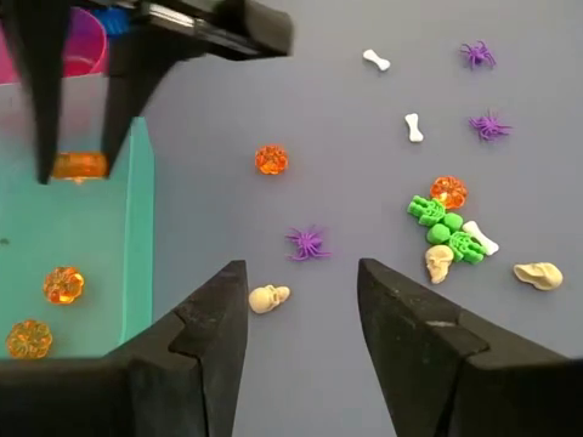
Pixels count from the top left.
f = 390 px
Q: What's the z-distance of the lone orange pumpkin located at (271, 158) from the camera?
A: 290 millimeters
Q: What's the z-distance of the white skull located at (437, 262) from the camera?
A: 247 millimeters
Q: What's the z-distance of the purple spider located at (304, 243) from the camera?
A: 258 millimeters
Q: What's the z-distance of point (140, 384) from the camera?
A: 35 millimeters
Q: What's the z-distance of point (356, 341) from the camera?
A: 233 millimeters
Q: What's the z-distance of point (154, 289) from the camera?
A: 246 millimeters
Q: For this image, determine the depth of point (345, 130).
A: 312 millimeters
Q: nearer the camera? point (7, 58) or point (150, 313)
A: point (150, 313)
